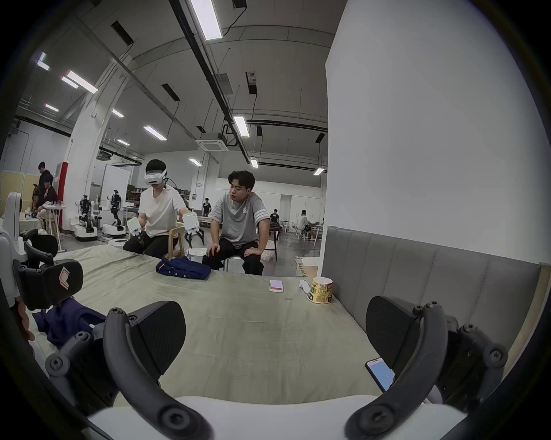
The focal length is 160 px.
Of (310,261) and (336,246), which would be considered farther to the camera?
(310,261)

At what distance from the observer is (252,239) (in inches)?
62.03

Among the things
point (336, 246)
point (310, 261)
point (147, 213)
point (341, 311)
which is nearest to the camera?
point (341, 311)

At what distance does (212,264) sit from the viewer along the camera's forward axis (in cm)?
131.1

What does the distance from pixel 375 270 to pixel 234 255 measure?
4.191ft

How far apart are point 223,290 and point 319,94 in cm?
624.4

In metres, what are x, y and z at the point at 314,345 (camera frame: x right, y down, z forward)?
(0.130, 0.412, 0.428)

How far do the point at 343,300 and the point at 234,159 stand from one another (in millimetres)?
9029

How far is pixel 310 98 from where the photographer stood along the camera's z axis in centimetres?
467.2

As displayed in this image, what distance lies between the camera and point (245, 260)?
1.354m

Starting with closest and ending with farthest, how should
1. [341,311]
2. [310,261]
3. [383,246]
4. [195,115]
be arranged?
[383,246], [341,311], [310,261], [195,115]

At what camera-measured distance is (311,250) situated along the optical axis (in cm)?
501.9

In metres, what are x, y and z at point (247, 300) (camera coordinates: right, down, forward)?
(-0.133, 0.378, 0.711)

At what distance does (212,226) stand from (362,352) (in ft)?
4.667

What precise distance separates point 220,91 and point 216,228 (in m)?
3.733

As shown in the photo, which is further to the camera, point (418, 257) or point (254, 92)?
point (254, 92)

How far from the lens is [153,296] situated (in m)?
0.540

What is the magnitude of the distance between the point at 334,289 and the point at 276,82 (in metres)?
5.927

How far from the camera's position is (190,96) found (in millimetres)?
4584

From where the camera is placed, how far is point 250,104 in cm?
527.0

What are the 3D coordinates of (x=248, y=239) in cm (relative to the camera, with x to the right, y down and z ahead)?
(-26.1, 18.5, 154.6)

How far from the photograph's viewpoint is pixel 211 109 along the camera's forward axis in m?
5.498

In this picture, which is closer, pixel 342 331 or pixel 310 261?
pixel 342 331
